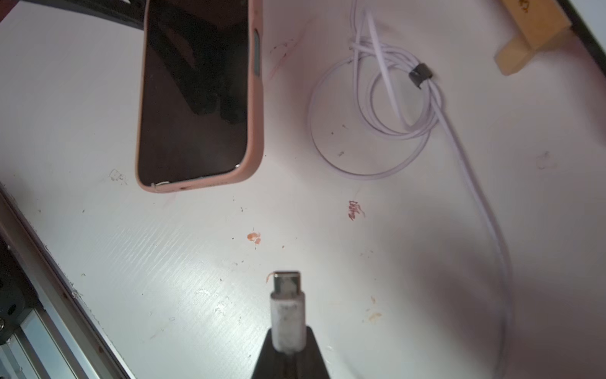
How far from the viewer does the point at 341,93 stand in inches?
10.06

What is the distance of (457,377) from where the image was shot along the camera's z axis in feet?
0.633

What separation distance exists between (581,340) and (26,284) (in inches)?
19.21

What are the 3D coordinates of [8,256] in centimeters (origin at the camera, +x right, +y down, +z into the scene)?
(-32.1, 6.8, 25.7)

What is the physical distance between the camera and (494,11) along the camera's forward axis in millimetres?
254

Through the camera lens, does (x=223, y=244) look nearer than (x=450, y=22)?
Yes

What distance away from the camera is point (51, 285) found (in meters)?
0.247

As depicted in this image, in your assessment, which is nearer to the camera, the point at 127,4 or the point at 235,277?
the point at 127,4

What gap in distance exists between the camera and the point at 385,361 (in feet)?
0.657

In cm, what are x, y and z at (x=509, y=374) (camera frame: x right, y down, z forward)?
(14.6, 12.3, 19.0)

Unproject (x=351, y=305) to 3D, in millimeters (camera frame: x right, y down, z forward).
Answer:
(39, 89, 212)

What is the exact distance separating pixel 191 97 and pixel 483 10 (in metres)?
0.283

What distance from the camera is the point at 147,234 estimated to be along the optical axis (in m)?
0.248

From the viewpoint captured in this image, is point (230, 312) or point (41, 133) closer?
point (230, 312)

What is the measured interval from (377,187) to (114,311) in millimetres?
270

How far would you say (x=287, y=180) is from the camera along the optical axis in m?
0.242

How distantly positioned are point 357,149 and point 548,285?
17.0 cm

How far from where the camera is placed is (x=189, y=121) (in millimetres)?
118

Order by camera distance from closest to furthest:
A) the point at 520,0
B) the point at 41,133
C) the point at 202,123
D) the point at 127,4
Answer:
the point at 202,123, the point at 127,4, the point at 520,0, the point at 41,133

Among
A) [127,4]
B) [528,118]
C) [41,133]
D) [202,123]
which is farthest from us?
[41,133]

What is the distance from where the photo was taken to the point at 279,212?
236 millimetres

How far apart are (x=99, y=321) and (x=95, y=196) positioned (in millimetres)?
120

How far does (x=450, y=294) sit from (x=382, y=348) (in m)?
0.066
